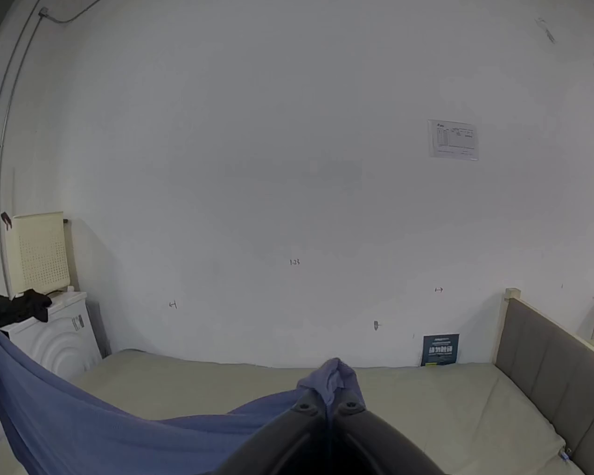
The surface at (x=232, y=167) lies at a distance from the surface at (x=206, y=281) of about 52 centimeters.
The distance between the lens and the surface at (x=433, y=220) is 98 centimeters.
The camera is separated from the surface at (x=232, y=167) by 112 centimeters.
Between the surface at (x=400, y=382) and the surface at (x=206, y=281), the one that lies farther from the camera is the surface at (x=206, y=281).
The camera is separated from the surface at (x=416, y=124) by 96 centimeters.
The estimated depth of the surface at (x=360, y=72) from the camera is 98 centimeters.
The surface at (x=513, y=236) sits 91 centimeters from the camera.
